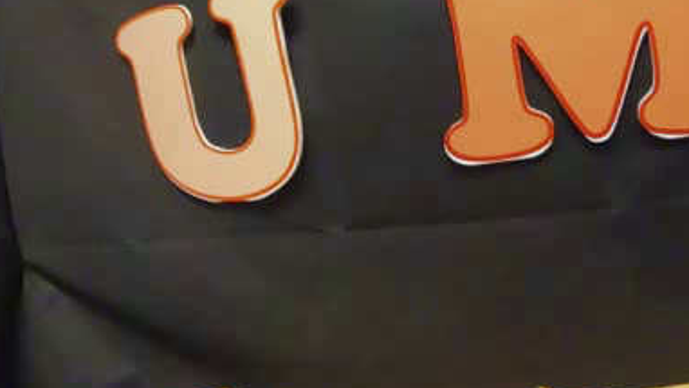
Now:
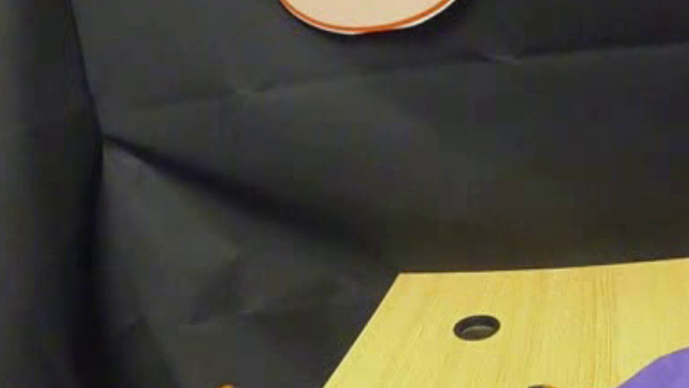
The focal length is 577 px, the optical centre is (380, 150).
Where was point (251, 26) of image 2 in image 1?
[138, 184]
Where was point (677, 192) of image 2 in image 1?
[502, 347]
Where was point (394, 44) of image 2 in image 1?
[246, 212]
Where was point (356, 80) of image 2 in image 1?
[219, 240]
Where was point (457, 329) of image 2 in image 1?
out of view
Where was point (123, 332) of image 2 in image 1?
out of view
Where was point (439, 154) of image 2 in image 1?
[286, 305]
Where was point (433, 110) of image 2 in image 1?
[279, 268]
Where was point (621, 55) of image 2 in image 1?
[433, 226]
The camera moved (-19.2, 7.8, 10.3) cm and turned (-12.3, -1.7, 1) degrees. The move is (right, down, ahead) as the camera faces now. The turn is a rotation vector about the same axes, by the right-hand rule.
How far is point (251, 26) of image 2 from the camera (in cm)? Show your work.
Match in image 1: (138, 184)
Lens distortion: too large to triangulate
Depth ≈ 80.3 cm
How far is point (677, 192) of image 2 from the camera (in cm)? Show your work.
Match in image 1: (502, 347)
Lens distortion: too large to triangulate
Depth ≈ 67.8 cm
